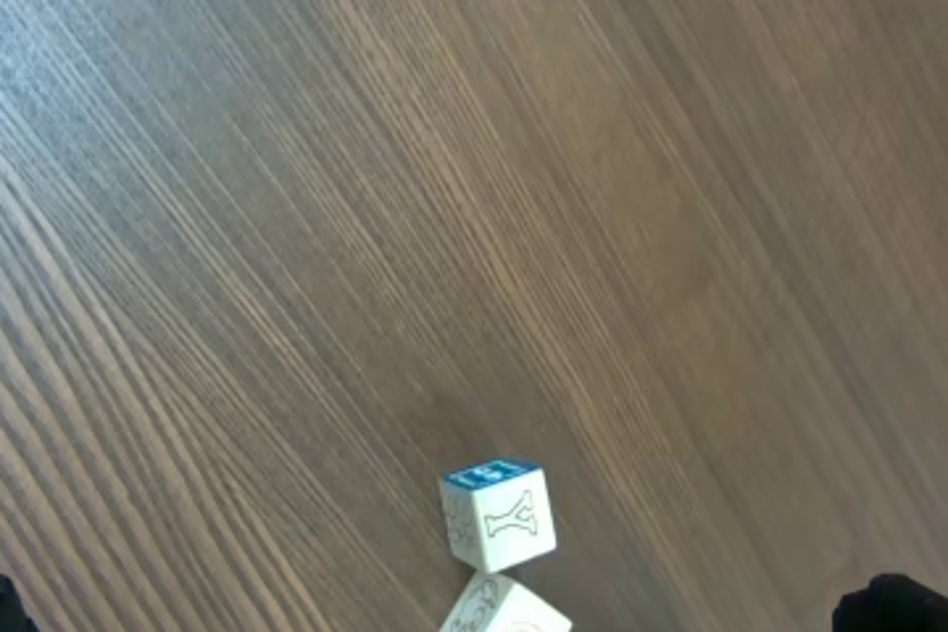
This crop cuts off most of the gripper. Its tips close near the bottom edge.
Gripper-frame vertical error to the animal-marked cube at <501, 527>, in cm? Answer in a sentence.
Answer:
Move the gripper 12 cm down.
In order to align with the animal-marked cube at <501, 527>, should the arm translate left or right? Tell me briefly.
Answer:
Right, judging by the image.
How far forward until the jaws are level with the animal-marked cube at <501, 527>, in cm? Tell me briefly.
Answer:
16 cm forward.
